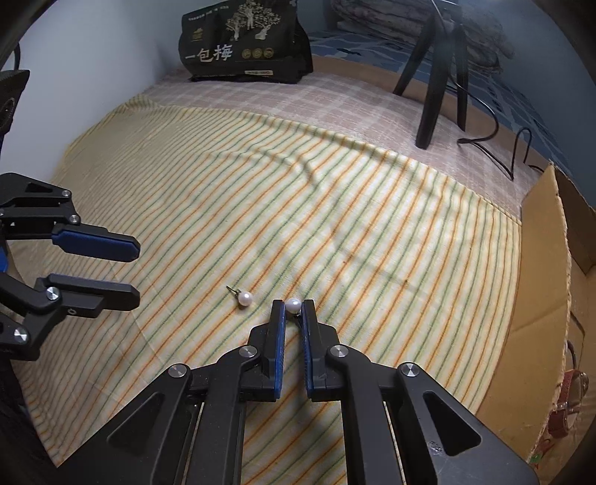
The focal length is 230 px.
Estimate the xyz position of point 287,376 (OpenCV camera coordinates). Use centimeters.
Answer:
(-0.3, 6.6, 10.5)

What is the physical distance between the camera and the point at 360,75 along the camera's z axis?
0.277 meters

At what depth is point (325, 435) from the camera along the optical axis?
3.44 inches

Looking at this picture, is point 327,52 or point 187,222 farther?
point 327,52

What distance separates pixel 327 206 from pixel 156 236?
0.421 ft

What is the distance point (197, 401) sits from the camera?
2.48 inches

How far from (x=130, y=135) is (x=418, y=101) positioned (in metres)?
0.409

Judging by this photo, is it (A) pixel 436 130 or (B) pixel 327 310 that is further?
(A) pixel 436 130

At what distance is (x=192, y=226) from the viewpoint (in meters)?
0.154

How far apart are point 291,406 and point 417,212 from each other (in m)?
0.147

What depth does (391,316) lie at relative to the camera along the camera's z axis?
0.115 m

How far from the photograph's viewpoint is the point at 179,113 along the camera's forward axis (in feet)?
0.784

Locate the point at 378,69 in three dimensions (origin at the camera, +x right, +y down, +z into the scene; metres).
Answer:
(0.152, -0.317, 0.295)

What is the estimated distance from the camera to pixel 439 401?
49mm

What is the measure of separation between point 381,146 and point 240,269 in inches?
6.40

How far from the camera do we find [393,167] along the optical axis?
0.163 metres

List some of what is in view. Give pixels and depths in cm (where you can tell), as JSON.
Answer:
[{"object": "striped cloth", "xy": [260, 194], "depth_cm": 16.1}, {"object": "cardboard box", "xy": [540, 239]}]

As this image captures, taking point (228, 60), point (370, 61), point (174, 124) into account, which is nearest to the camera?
point (174, 124)
